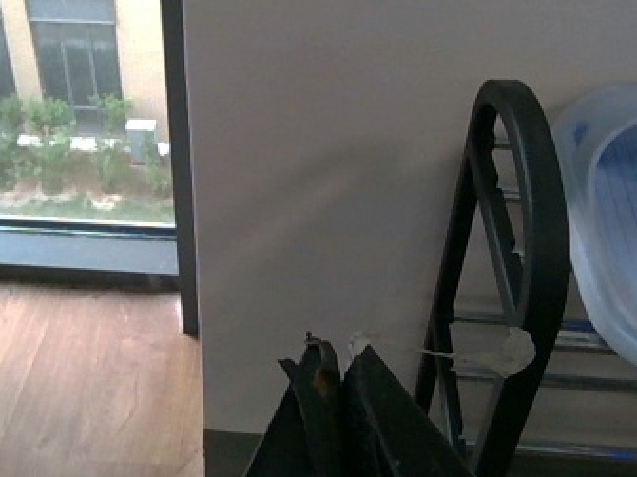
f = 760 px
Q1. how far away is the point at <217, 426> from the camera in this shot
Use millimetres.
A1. It's about 728 mm away.

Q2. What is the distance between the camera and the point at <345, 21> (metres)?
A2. Its depth is about 0.464 m.

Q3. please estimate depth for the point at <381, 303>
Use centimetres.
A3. Approximately 60.4 cm.

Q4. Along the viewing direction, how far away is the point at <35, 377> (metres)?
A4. 0.937 m from the camera.

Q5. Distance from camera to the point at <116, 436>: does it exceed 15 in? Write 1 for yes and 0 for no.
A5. 1

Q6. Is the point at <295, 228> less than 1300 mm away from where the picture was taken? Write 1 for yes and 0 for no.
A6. 1

